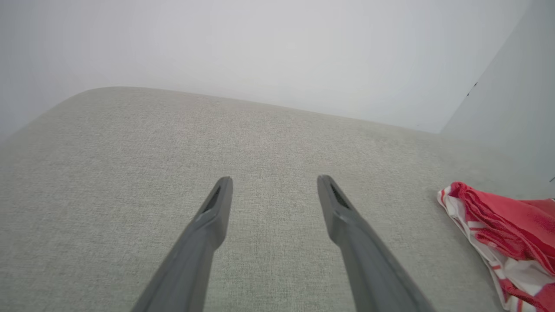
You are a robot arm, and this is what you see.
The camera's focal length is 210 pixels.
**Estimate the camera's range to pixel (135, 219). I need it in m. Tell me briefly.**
Pixel (135, 219) has a depth from the camera of 0.197 m.

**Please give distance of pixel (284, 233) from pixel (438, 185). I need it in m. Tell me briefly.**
The vector from pixel (284, 233) to pixel (438, 185) has a length of 0.262 m.

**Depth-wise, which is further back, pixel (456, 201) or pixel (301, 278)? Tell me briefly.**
When pixel (456, 201) and pixel (301, 278) are compared by camera distance, the farther is pixel (456, 201).

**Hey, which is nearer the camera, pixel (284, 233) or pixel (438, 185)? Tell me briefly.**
Measured from the camera, the closer of pixel (284, 233) and pixel (438, 185) is pixel (284, 233).

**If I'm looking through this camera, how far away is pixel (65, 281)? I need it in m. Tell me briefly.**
The camera is separated from pixel (65, 281) by 0.150 m.

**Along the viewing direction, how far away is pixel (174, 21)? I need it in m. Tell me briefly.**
Pixel (174, 21) sits 0.505 m from the camera.

